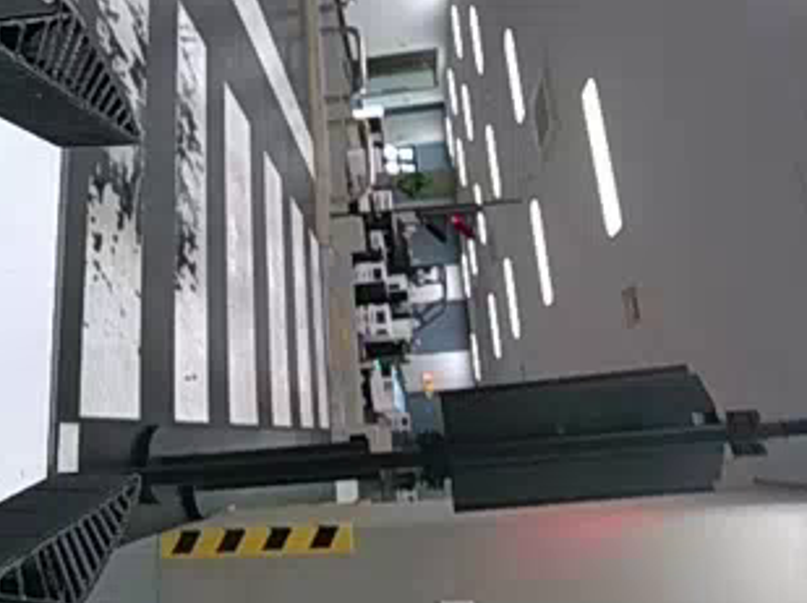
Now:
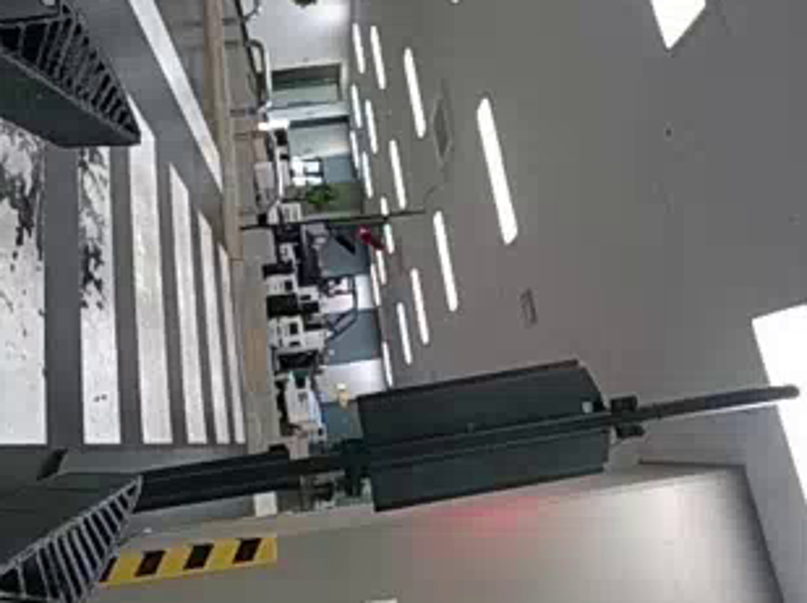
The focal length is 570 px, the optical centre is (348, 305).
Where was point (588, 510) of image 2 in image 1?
[698, 529]
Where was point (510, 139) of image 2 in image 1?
[618, 123]
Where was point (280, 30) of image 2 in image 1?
[378, 15]
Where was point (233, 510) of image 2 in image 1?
[314, 494]
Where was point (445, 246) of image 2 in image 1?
[541, 237]
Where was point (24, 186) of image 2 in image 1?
[126, 172]
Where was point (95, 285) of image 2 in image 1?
[189, 269]
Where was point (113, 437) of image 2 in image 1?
[201, 416]
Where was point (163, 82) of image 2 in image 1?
[260, 71]
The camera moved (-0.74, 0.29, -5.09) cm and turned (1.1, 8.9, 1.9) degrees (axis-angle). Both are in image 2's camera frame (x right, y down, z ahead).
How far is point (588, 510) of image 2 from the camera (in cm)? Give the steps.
Same point in image 1: (698, 529)
Lens distortion: small
With the camera's turn undone = (698, 529) rotated by (-1.1, -8.9, -1.9) degrees = (594, 514)
Parallax in x = 594 − 588 = 6 px, too small to triangulate
Depth ≈ 220.4 cm
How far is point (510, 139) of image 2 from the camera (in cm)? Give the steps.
Same point in image 1: (618, 123)
Lens distortion: small
With the camera's turn undone = (618, 123) rotated by (-1.1, -8.9, -1.9) degrees = (510, 138)
Parallax in y = 138 − 139 = -1 px, too small to triangulate
Depth ≈ 442.9 cm
